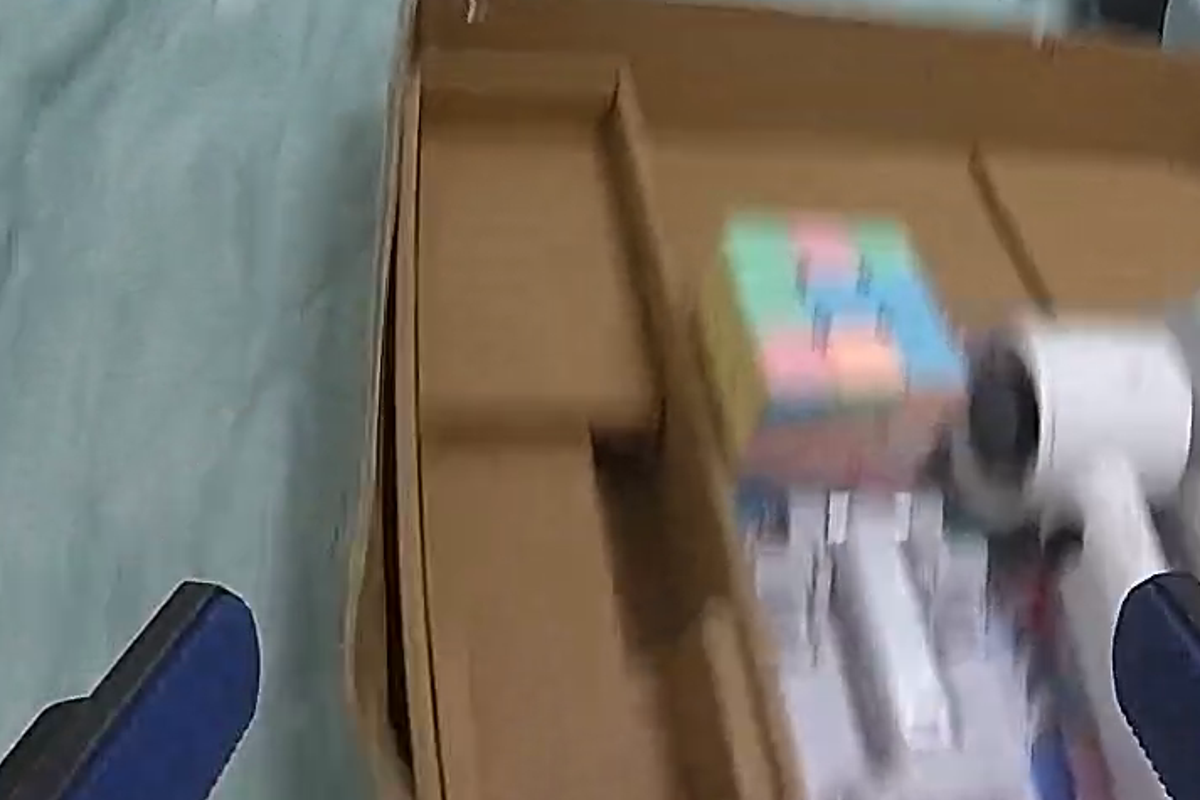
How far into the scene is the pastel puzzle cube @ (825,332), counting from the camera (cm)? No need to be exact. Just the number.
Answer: 26
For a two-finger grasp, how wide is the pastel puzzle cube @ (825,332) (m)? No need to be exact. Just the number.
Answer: 0.07
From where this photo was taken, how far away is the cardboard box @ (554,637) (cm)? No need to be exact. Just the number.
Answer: 25
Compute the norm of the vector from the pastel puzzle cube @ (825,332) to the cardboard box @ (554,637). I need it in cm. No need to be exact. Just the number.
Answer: 10
